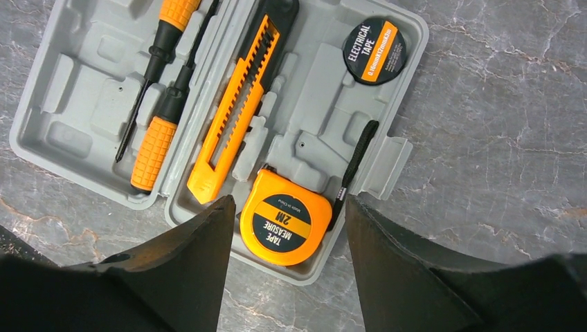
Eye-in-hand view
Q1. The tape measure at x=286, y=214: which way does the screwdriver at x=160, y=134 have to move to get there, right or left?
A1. right

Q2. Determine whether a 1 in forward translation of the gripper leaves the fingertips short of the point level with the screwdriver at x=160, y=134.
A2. yep

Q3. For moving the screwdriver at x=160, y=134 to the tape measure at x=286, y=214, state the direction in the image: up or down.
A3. down

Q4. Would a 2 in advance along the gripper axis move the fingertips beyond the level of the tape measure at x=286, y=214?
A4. yep

